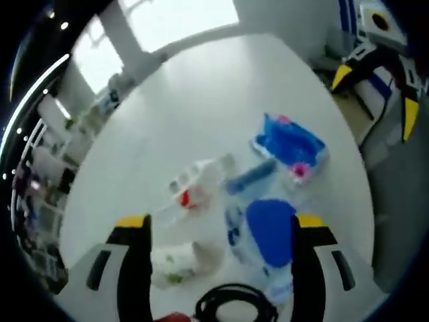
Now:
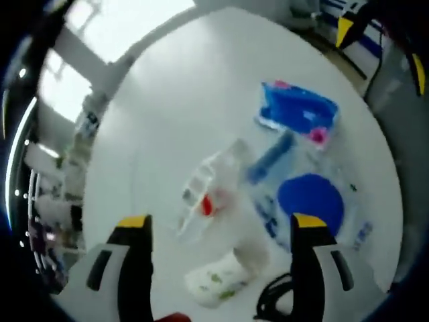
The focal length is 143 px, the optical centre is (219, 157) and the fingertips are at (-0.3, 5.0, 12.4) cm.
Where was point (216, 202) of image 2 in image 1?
[194, 198]
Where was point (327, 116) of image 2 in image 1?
[312, 154]
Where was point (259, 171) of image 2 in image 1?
[237, 185]
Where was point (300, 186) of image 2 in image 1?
[269, 209]
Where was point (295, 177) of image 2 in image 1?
[267, 199]
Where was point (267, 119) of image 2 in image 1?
[260, 145]
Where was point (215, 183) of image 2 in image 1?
[196, 183]
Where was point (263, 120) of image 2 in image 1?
[256, 145]
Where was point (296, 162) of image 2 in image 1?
[272, 187]
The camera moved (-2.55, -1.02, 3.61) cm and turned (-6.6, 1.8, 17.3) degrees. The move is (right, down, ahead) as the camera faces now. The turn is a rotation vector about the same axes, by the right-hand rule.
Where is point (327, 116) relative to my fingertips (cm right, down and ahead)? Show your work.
In image 1: (312, 154)
Lens distortion: too large to triangulate
Estimated depth ≈ 15.5 cm
Right of the camera ≈ 15.4 cm
Down from the camera ≈ -5.9 cm
From the fingertips = (right, down, depth) − fingertips = (15.4, -5.9, 15.5) − (-0.3, 5.0, 12.4) = (15.7, -10.9, 3.1) cm
Between the fingers? no
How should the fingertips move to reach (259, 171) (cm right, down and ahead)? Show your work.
In image 1: (237, 185)
Lens distortion: small
With the camera's turn undone = (237, 185) rotated by (6.6, -1.8, -17.3) degrees = (237, 163)
Parallax in x = 237 − 259 = -22 px
Pixels from centre = 237 − 219 = 18 px
Depth = (focal length × move right − pixels from centre × move ahead) / parallax = (143 × (-2.55) − 18 × 3.61) / (-22) = (-364.65 − 64.98) / (-22) = -429.63 / (-22) = 19.5 cm
Right of the camera = (x − centre x) × depth / focal length = (259 − 219) × 19.5 / 143 = 5.5 cm
Down from the camera = (y − centre y) × depth / focal length = (171 − 157) × 19.5 / 143 = 1.9 cm
From the fingertips = (right, down, depth) − fingertips = (5.5, 1.9, 19.5) − (-0.3, 5.0, 12.4) = (5.8, -3.1, 7.1) cm
Between the fingers? no
